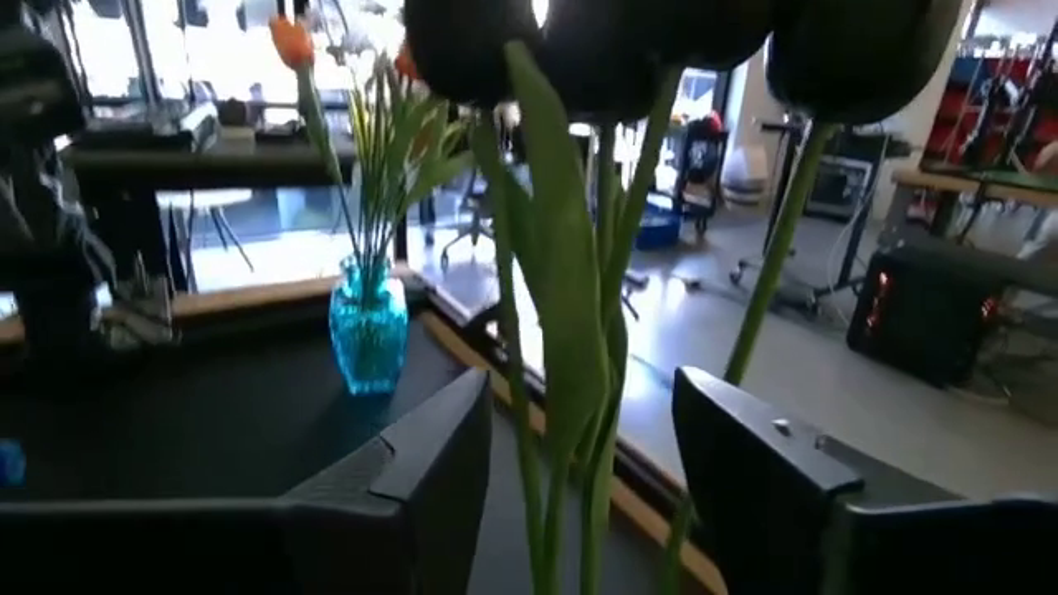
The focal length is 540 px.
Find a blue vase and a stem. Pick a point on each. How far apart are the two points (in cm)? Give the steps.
Blue vase: pixel (369, 306), depth ≈ 48.9 cm
Stem: pixel (820, 129), depth ≈ 13.0 cm
Offset across the image ≈ 22.8 cm
Depth offset = 48.9 - 13.0 = 35.9 cm
Total distance = √(offset across the image² + depth offset²) = √(22.8² + 35.9²) = 42.5 cm
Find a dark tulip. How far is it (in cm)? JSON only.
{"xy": [853, 50], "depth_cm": 11.8}
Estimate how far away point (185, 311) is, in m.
0.60
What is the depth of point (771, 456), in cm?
6.9
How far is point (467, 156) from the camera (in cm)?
49.0
